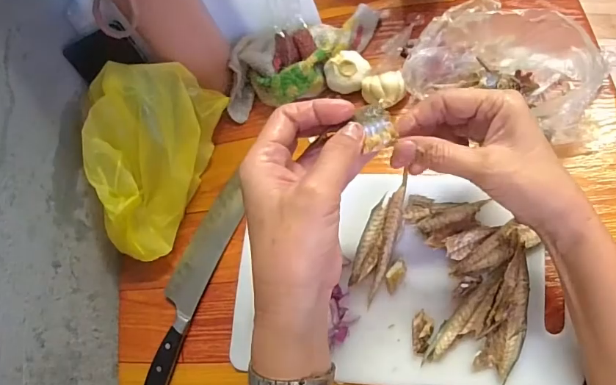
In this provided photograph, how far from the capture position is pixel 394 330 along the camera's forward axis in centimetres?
37.7

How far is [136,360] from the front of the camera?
0.44 m

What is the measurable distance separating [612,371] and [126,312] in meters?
0.47

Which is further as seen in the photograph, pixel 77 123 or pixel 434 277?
pixel 77 123

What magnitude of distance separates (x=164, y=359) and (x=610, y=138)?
503 millimetres

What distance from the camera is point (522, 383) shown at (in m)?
0.32

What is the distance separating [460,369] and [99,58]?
0.47m

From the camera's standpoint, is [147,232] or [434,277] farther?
[147,232]

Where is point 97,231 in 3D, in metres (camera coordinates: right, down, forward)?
(-0.237, 0.035, 0.467)

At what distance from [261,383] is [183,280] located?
0.20m

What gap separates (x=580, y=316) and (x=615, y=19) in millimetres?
1444

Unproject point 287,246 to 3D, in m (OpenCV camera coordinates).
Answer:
(-0.012, 0.031, 0.262)

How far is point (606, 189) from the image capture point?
0.36 m

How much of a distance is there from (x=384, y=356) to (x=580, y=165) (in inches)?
10.33

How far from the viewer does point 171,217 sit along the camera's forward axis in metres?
0.46

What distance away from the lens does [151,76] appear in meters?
0.40

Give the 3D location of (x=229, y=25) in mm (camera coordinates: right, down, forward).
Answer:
(-96, -193, 495)

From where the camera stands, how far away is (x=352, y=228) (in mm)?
419

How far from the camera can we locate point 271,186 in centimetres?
27.7

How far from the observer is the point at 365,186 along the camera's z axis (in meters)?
0.43
